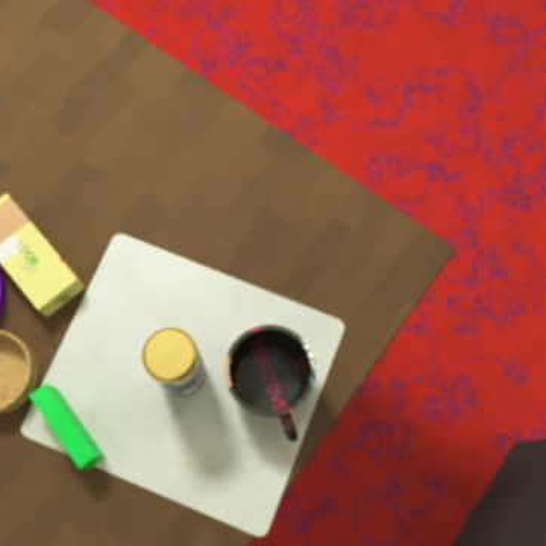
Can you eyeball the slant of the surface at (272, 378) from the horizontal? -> about 0 deg
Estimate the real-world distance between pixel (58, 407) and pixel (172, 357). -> about 15.7 cm
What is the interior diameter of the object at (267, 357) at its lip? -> about 8.4 cm
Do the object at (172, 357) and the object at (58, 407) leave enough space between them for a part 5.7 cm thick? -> yes
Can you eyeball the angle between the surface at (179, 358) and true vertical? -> about 90 deg
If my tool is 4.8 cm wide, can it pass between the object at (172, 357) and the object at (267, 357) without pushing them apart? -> no
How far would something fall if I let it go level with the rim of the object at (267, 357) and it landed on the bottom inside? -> about 7.3 cm
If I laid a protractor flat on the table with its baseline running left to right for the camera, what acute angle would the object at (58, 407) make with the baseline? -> about 52 deg
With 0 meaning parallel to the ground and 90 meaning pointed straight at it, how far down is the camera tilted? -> about 74 deg
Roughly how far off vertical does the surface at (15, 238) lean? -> about 90 deg
